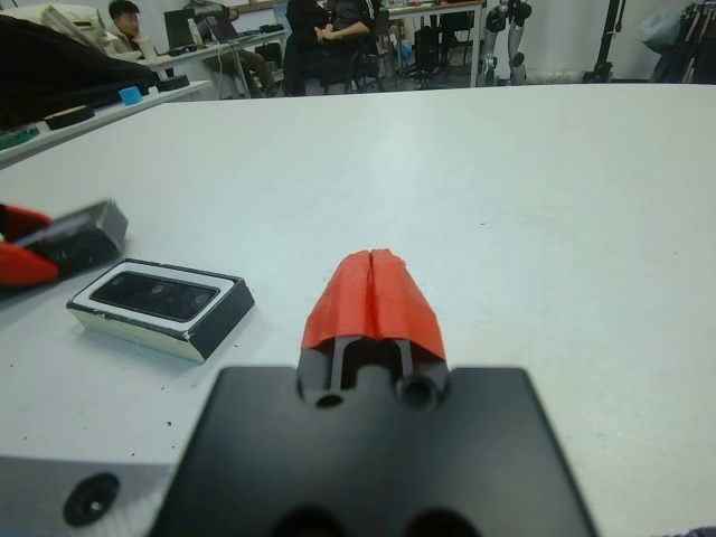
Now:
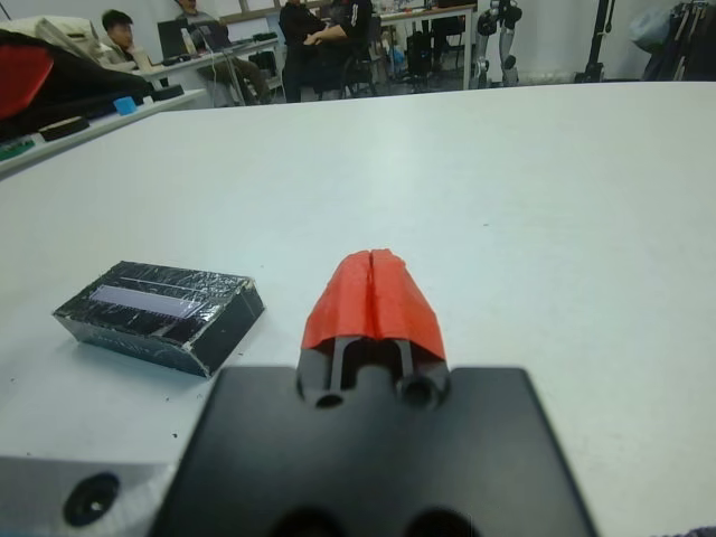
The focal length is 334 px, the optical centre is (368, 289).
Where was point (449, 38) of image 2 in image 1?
[457, 34]
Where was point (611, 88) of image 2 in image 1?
[617, 89]
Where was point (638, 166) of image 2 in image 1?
[640, 167]
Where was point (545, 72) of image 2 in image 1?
[553, 70]
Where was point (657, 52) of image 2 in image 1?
[666, 52]
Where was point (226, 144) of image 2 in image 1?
[230, 137]
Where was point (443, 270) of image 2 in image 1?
[440, 267]
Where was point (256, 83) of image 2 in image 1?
[262, 75]
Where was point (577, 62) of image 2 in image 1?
[586, 60]
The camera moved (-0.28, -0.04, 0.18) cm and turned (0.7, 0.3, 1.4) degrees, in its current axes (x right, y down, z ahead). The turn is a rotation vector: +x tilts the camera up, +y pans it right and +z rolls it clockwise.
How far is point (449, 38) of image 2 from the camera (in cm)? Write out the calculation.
In image 1: (457, 34)
Lens distortion: small
Corrected for the turn = (457, 34) rotated by (-0.7, -0.3, -1.4) degrees = (448, 39)
Disparity in x = 448 - 449 = -1 px, too small to triangulate
Estimated depth ≈ 346.2 cm
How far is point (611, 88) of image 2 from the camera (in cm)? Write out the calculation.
In image 1: (617, 89)
Lens distortion: small
Corrected for the turn = (617, 89) rotated by (-0.7, -0.3, -1.4) degrees = (608, 89)
Disparity in x = 608 - 611 = -3 px, too small to triangulate
Estimated depth ≈ 48.6 cm
